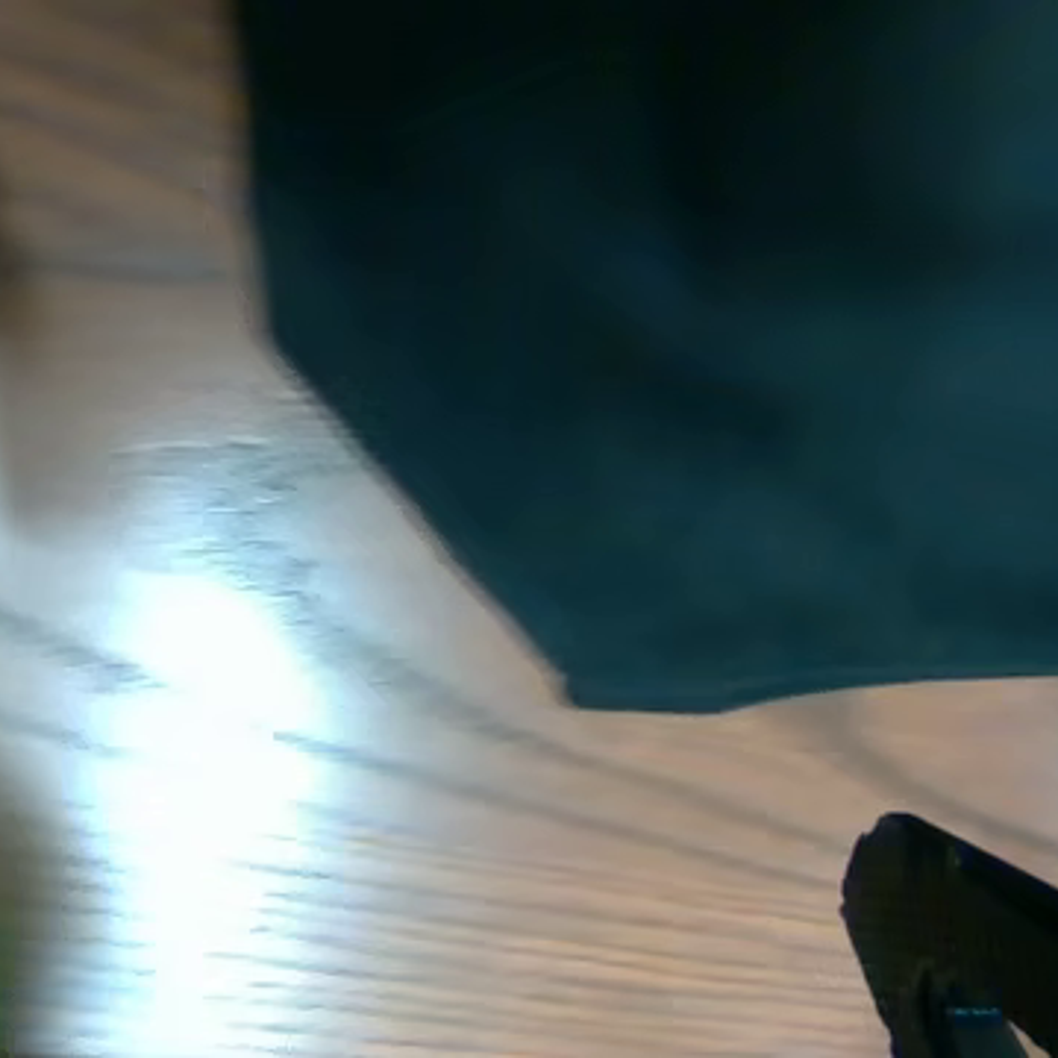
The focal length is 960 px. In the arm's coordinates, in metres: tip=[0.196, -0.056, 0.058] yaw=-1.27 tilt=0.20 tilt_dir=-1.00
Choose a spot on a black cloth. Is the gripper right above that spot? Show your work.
Black cloth: pixel (797, 304)
Where the gripper would land: (308, 565)
Offset right in the picture ≈ 0.082 m
Offset up in the picture ≈ 0.043 m
Picture right, in the arm's axes = (cos(yaw), sin(yaw)) = (cos(-1.27), sin(-1.27)) = (0.296, -0.955)
Picture up, in the arm's axes = (-sin(yaw), cos(yaw)) = (0.955, 0.296)
Move = offset right × picture right + offset up × picture up = 0.082 × (0.296, -0.955) + 0.043 × (0.955, 0.296) = (0.065, -0.066) m
New position = tip + move = (0.196, -0.056) + (0.065, -0.066) = (0.261, -0.122) m
Distance to move = √(0.065² + (-0.066)²) = 0.093 m
Lined up (within 0.02 m)? 0.093 ≥ 0.02, so no
